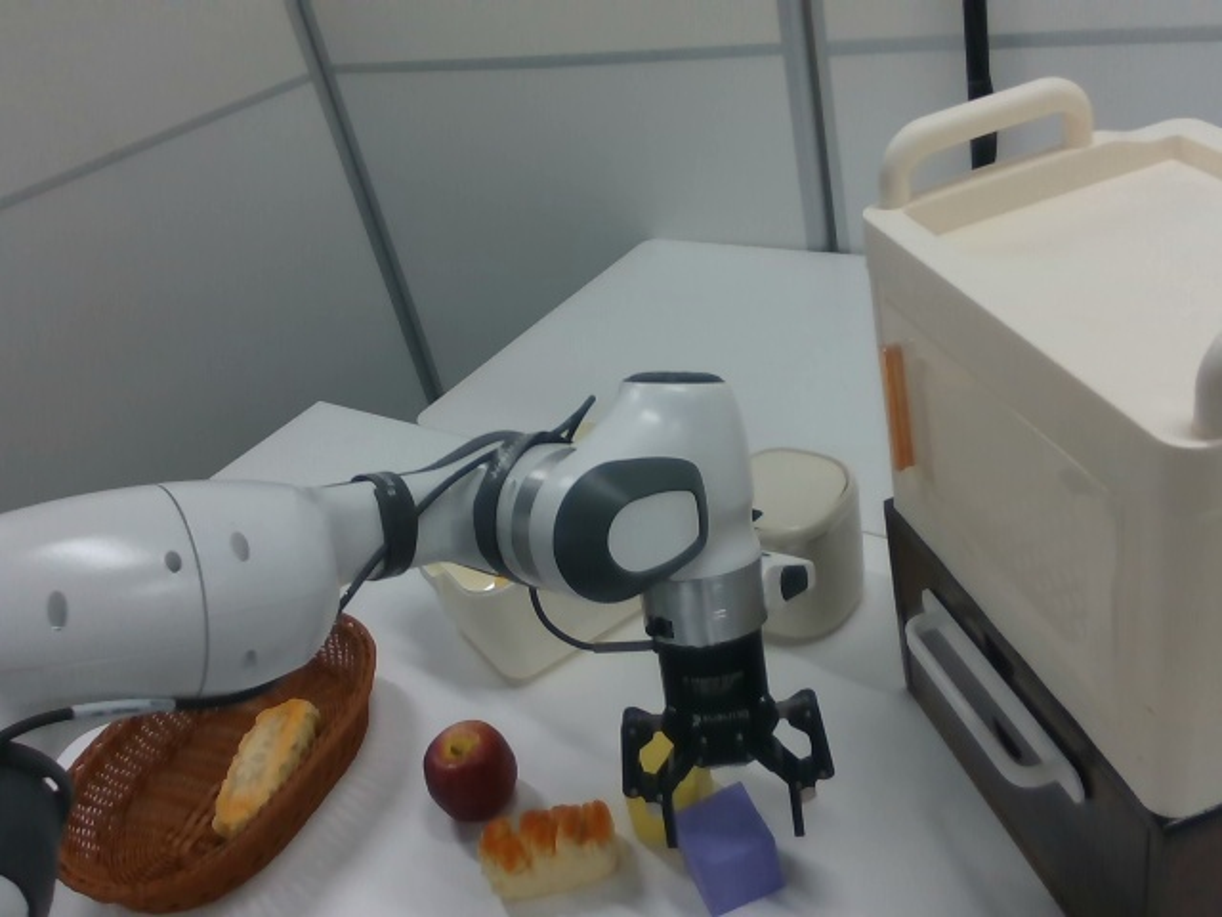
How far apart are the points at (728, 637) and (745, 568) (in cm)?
4.7
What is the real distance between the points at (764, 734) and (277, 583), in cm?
40.3
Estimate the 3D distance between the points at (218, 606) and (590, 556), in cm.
22.7
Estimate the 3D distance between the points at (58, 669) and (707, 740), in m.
0.45
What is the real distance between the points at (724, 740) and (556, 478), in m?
0.25
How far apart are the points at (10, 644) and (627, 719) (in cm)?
44.8
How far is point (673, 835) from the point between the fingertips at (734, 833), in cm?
4.6
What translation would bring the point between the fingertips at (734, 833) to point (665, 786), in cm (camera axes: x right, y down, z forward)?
-5.2, -4.1, -2.0
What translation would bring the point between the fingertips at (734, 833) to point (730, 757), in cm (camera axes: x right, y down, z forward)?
-0.6, -6.3, -2.8
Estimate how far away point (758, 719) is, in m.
0.82
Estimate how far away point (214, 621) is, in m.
0.54
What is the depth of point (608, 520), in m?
0.68
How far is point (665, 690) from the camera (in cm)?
81.4
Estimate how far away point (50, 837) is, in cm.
48.5
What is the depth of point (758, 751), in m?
0.82
